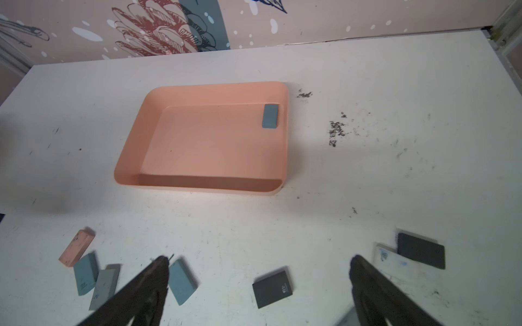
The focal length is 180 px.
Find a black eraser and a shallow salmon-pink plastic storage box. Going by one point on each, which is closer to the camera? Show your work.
Black eraser: at (272, 289), depth ≈ 22.4 cm
Shallow salmon-pink plastic storage box: at (198, 144), depth ≈ 33.2 cm
Depths: 22.4 < 33.2
Closer: black eraser
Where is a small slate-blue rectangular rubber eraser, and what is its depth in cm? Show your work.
Pixel: (86, 266)
Opposite edges: (83, 256), (90, 290)
Apparent span = √((90 − 83)² + (290 − 256)²) = 35 px
Actual span ≈ 4.7 cm
Depth = focal length × actual span ÷ apparent span = 180 × 4.7 ÷ 35 = 24.2 cm
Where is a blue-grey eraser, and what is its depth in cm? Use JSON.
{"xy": [270, 107], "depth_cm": 33.3}
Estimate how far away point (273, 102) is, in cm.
34.8
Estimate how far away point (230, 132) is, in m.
0.333
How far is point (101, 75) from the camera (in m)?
0.468
